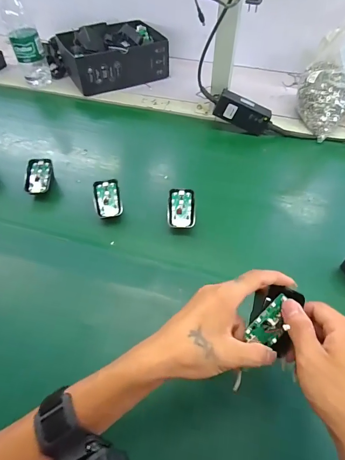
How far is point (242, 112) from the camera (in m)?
0.62
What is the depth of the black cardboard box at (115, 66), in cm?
78.9
